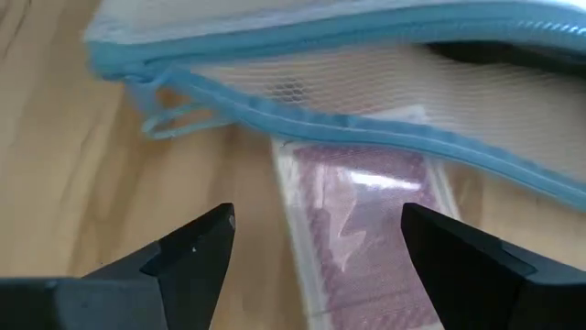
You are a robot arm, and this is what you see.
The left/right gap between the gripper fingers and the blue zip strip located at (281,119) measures 0.6 inches left.
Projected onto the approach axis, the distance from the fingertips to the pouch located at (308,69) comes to 2.0 inches.
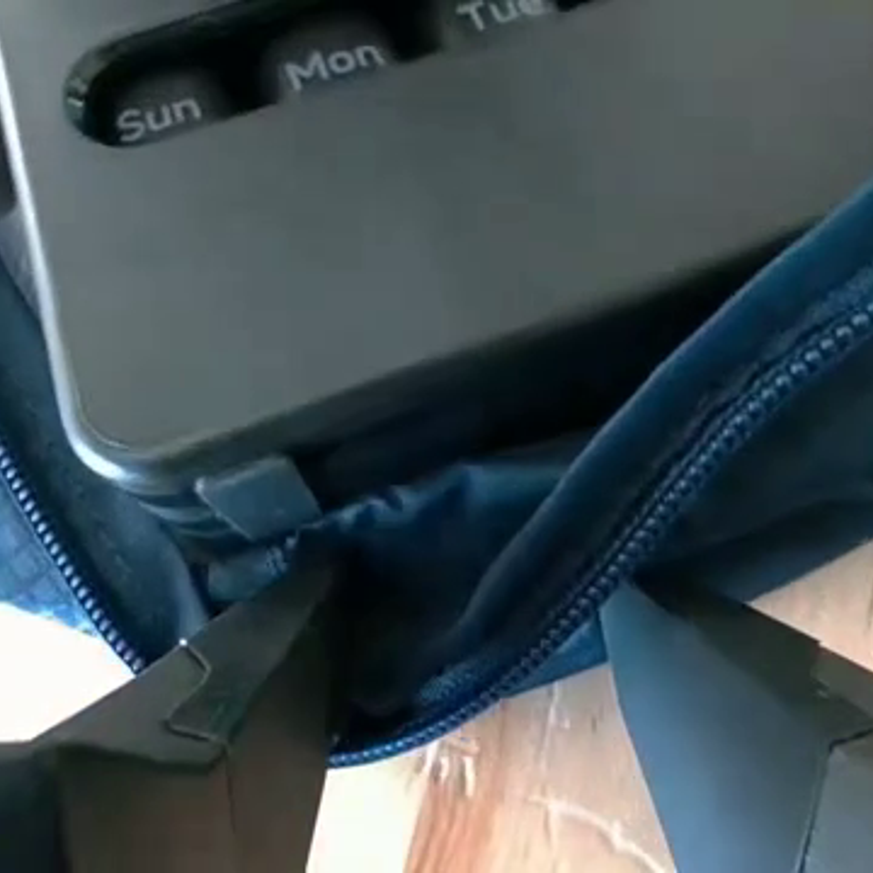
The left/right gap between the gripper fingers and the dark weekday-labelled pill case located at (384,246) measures 0.5 inches left.
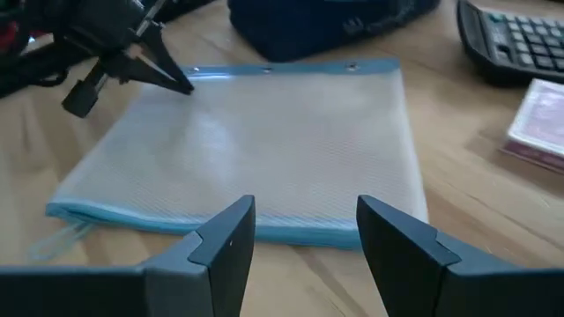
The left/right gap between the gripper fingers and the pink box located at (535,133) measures 7.6 inches right.
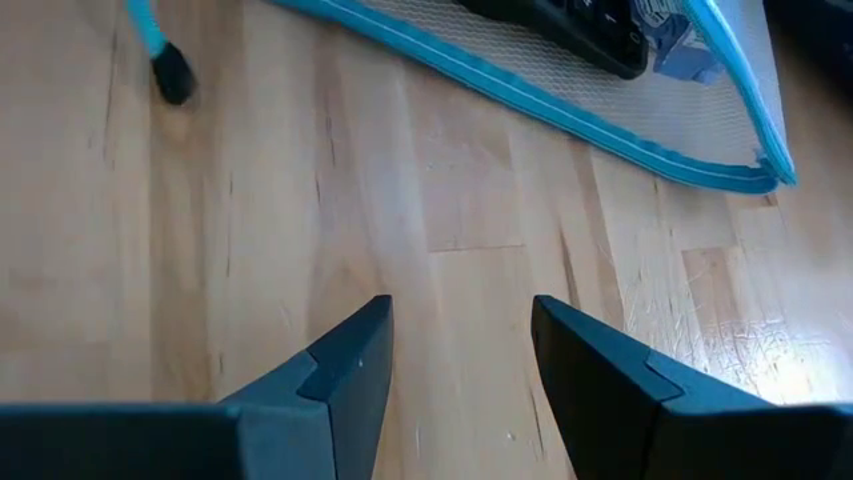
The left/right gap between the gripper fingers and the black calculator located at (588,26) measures 2.4 inches right.
